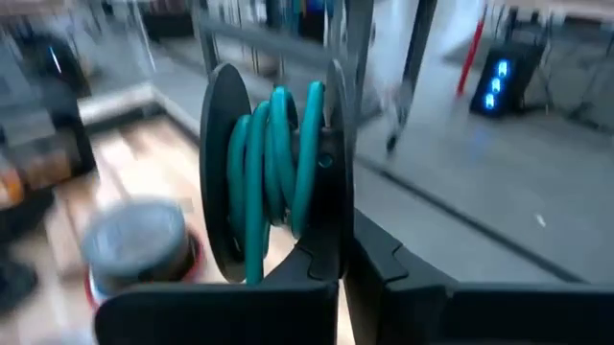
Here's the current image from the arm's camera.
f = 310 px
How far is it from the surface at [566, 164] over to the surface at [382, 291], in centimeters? 246.5 cm
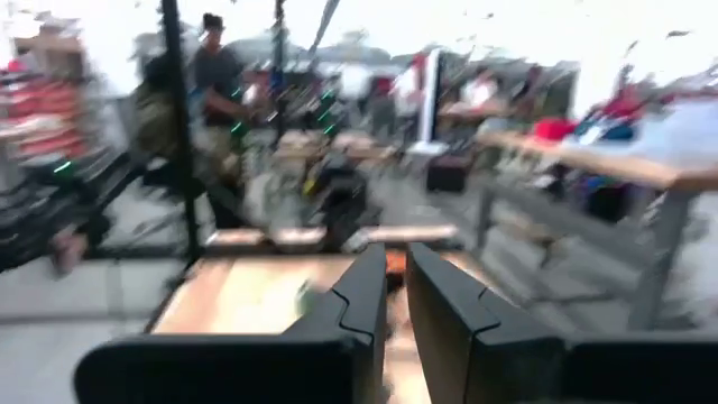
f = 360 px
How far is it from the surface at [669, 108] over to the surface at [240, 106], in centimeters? 254.0 cm
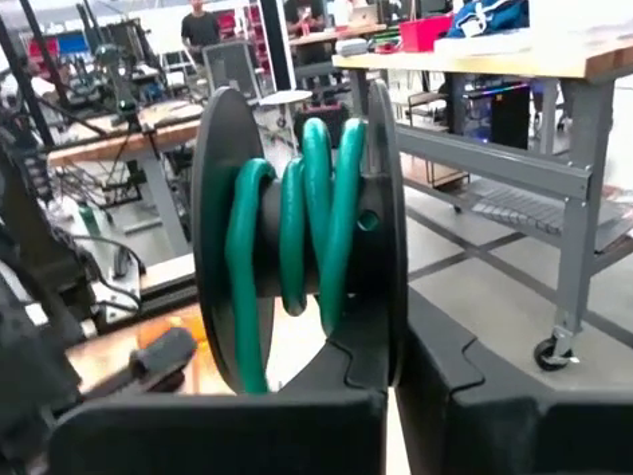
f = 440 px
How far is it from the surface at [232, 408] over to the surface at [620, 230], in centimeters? 157.3 cm
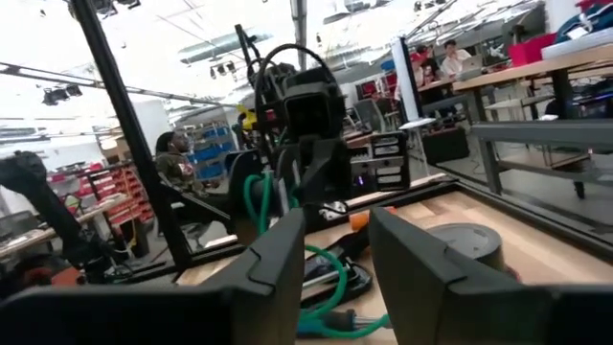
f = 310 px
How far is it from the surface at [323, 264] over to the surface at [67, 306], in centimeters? 55.9 cm
